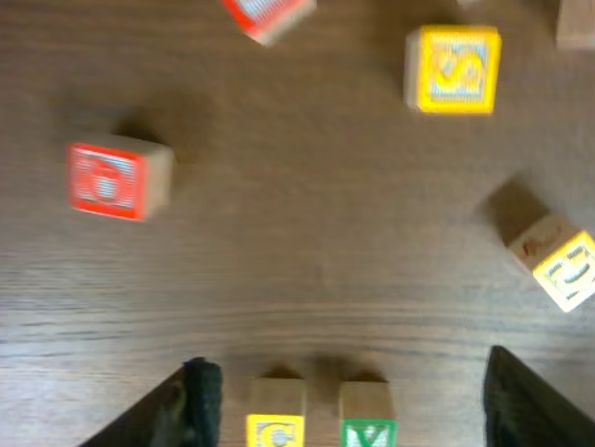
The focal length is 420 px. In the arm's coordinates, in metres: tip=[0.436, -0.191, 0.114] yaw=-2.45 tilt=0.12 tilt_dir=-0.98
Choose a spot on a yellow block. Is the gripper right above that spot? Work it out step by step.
Yellow block: at (276, 432)
Where the gripper would land: (333, 217)
Gap right in the image ≈ -0.029 m
Gap up in the image ≈ -0.109 m
Image right, in the arm's axes = (cos(yaw), sin(yaw)) = (cos(-2.45), sin(-2.45)) = (-0.770, -0.638)
Image up, in the arm's axes = (-sin(yaw), cos(yaw)) = (0.638, -0.770)
Move = gap right × image right + gap up × image up = -0.029 × (-0.770, -0.638) + (-0.109) × (0.638, -0.770) = (-0.047, 0.102) m
Goal = tip + move = (0.436, -0.191) + (-0.047, 0.102) = (0.389, -0.089) m
Distance to move = √((-0.047)² + 0.102²) = 0.112 m
Lined up (within 0.02 m)? 0.112 ≥ 0.02, so no
